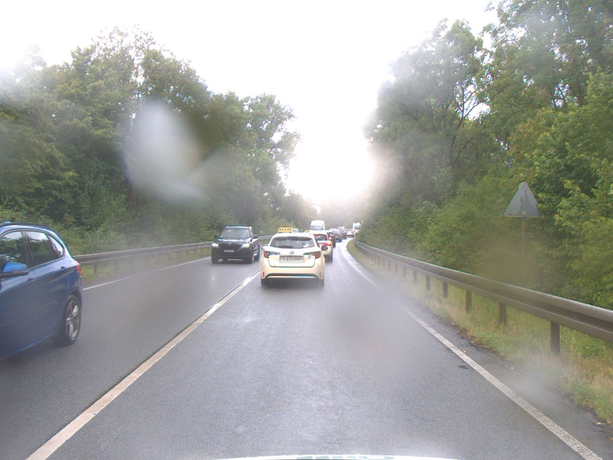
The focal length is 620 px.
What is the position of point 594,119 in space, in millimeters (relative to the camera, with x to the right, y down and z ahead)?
(6038, -2210, 12906)

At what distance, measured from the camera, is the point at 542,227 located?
45.6 ft

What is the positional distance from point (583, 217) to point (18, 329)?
30.7ft

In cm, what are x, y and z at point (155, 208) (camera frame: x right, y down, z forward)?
(-958, -129, 3946)

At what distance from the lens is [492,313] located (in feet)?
38.6

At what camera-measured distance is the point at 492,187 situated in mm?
23948

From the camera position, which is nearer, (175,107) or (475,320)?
(475,320)

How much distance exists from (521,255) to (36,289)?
34.7ft

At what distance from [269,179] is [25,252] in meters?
66.8

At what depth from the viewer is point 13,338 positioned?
256 inches

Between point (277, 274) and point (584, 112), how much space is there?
26.4 feet

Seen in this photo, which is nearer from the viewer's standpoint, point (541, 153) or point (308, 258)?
point (541, 153)

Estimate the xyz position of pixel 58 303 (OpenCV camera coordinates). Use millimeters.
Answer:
(-3018, 856, 7551)

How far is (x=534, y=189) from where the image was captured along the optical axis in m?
16.2

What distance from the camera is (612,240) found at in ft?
29.6

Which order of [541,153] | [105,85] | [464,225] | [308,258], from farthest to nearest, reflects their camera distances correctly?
[105,85] > [464,225] > [308,258] > [541,153]

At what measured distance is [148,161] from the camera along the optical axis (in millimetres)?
34844

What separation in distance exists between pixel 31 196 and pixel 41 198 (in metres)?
0.85

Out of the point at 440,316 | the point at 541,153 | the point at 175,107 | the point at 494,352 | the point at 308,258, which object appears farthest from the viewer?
the point at 175,107

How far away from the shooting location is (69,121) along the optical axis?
29.1m

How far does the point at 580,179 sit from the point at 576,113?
4.37 ft

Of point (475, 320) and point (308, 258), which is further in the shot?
point (308, 258)

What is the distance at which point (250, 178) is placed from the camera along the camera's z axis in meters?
66.4
